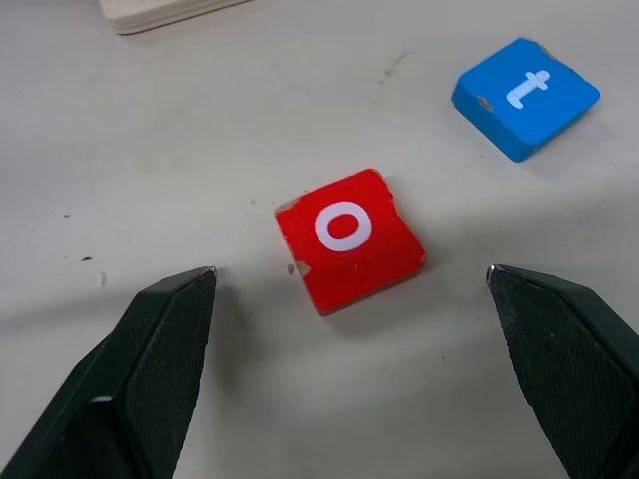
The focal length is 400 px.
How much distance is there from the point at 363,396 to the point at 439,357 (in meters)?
0.020

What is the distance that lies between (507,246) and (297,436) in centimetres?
7.1

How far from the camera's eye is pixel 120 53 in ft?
0.442

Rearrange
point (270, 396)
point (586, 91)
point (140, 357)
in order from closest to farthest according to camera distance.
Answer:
point (140, 357) < point (270, 396) < point (586, 91)

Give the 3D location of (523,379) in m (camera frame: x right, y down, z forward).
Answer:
(0.043, 0.029, 0.081)

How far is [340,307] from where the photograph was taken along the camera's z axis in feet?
0.318

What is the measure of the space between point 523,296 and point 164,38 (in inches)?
5.43

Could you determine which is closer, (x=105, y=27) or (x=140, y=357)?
(x=140, y=357)

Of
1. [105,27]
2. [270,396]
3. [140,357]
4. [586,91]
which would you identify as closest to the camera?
[140,357]

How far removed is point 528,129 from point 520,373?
0.221 feet

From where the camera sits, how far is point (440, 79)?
0.125 m

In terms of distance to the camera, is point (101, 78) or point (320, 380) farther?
point (101, 78)

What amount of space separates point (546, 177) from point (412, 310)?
0.056 meters

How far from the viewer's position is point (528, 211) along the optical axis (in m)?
0.107

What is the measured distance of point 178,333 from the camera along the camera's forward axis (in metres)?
0.074

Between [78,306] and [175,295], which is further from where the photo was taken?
[78,306]

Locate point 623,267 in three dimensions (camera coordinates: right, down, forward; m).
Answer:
(0.079, 0.007, 0.100)

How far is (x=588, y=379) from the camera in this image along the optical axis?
0.064 meters

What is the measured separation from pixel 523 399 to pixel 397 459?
0.031 meters

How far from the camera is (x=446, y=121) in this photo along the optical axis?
11.9 cm

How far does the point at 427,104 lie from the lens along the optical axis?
4.78 inches

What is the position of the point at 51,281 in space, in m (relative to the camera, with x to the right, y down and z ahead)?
(-0.070, 0.011, 0.105)

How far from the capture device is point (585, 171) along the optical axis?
0.110m
